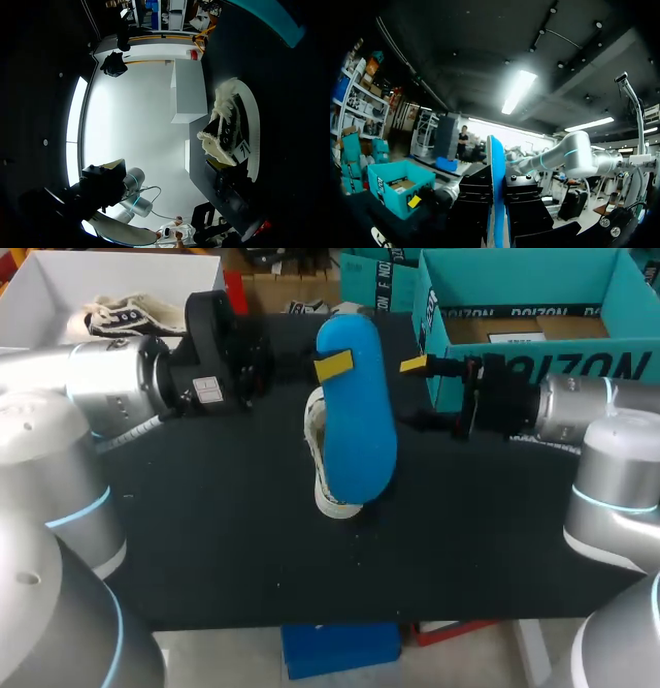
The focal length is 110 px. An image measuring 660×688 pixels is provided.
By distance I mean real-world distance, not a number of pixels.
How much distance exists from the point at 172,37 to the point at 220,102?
1992 millimetres

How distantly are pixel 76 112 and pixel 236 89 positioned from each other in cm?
208.1

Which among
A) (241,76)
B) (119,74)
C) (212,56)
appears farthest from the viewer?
(119,74)

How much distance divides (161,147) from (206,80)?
1.278 m

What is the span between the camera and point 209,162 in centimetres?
9.7

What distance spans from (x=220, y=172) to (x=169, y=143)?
1.531 metres

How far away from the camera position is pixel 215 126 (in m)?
0.192

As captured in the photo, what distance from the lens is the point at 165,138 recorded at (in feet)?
5.222

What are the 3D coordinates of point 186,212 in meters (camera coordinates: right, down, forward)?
(0.360, 1.535, 1.381)

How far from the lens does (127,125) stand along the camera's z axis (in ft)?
5.258

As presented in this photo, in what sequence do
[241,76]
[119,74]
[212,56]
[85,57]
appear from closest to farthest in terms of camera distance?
[241,76] < [212,56] < [119,74] < [85,57]

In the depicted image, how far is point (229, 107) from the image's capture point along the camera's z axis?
0.186 metres

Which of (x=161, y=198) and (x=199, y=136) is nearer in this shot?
(x=199, y=136)

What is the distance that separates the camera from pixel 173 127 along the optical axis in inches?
63.97

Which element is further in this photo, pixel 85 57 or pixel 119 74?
pixel 85 57

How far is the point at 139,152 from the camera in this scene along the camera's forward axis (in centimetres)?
153.9

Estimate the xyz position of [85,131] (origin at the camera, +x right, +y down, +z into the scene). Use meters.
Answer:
(-1.457, 0.162, 1.563)

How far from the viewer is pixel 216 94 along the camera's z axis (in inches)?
8.38

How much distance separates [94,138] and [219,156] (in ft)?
6.223

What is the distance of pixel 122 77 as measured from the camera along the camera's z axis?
1.773 m

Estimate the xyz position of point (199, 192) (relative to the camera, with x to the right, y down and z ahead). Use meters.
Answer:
(0.555, 1.134, 1.467)

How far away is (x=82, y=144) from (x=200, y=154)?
77.81 inches

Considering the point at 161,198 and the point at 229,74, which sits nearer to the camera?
the point at 229,74
